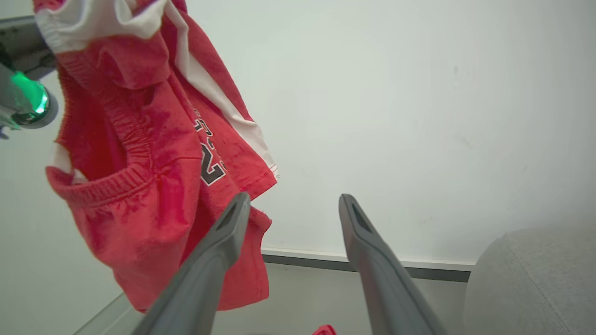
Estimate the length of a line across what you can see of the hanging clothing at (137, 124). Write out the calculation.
True size ≈ 13.9 cm
Edge pixels: (48, 180), (227, 70)
Size in the image = √((227 − 48)² + (180 − 70)²) = 210 px
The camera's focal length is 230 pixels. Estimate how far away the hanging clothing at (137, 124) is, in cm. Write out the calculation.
Depth = focal length × true size ÷ size in the image = 230 × 13.9 ÷ 210 = 15.2 cm
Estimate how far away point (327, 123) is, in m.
0.623
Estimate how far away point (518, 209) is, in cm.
54.5
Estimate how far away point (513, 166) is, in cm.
51.3
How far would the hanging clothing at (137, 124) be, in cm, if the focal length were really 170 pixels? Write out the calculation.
Depth = focal length × true size ÷ size in the image = 170 × 13.9 ÷ 210 = 11.3 cm
